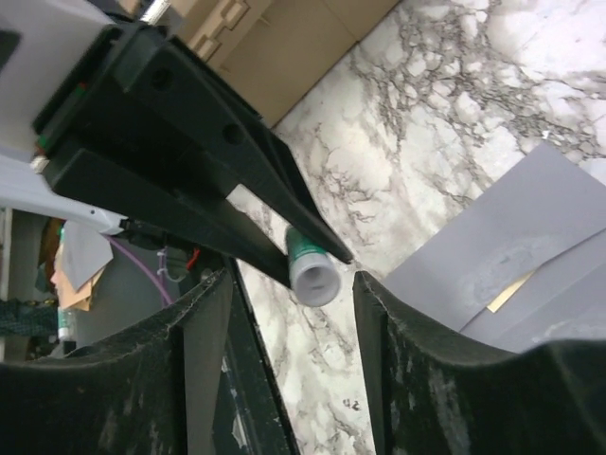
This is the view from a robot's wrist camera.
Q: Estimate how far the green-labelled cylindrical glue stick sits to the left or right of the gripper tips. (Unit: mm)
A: About 10 mm to the right, I think.
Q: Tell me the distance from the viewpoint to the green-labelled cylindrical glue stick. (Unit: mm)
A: The depth is 153 mm.
